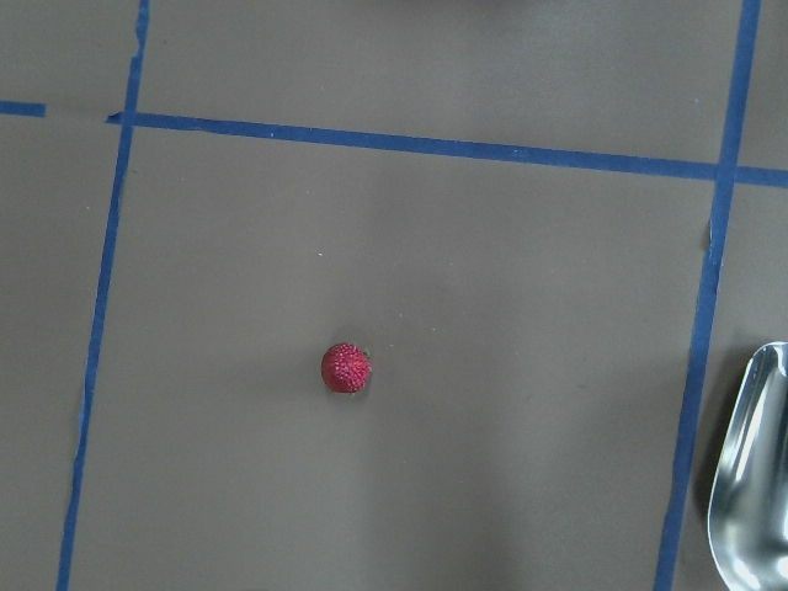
Side to side, the width of the strawberry seen at (347,367) is about 3cm.
The range from the camera to the strawberry seen at (347,367) is 35cm.
The camera is separated from the metal scoop seen at (751,480) by 32cm.
